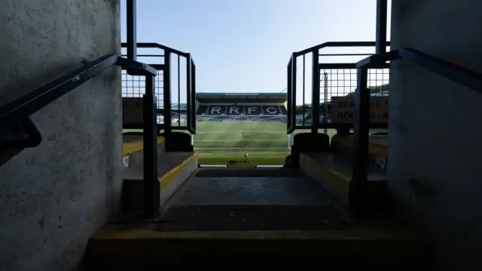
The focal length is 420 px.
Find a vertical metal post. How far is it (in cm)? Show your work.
Position in the image: (361, 146)
Edges: (358, 215), (362, 67)
Size in the image = √((362 − 358)² + (215 − 67)²) = 148 px
True size ≈ 105.0 cm
Depth = focal length × true size ÷ size in the image = 420 × 105.0 ÷ 148 = 298.0 cm
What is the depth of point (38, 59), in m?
2.216
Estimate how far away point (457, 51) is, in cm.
240.0
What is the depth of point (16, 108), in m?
1.940
